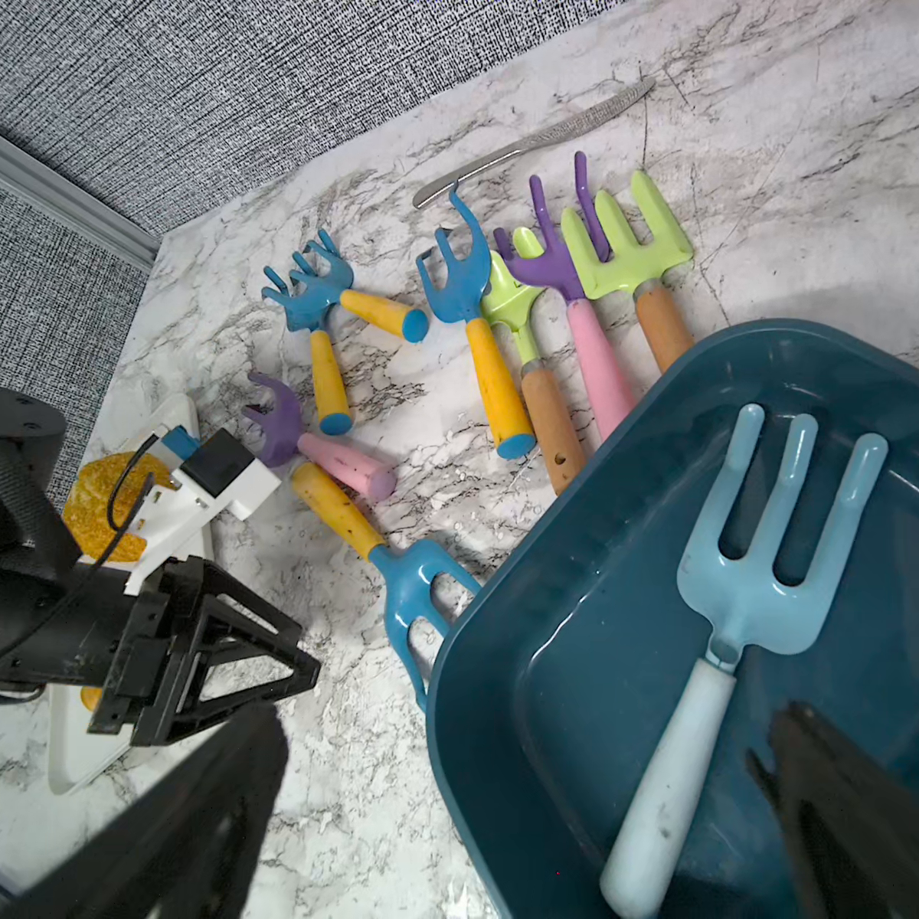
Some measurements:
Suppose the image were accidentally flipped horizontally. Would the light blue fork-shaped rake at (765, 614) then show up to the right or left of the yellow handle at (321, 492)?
left
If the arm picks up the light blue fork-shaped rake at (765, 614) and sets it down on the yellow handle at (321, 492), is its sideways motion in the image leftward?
yes
